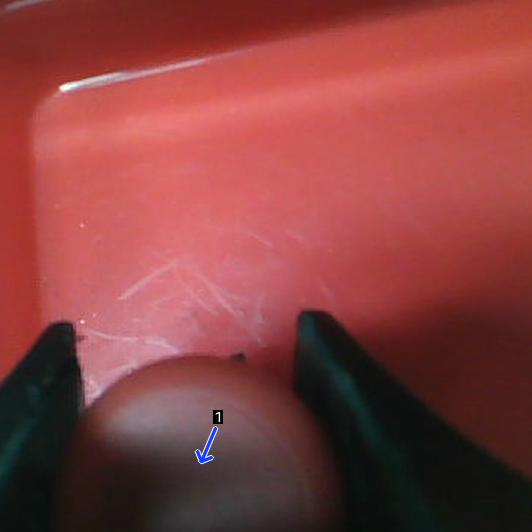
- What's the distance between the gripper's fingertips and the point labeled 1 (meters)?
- 0.024 metres
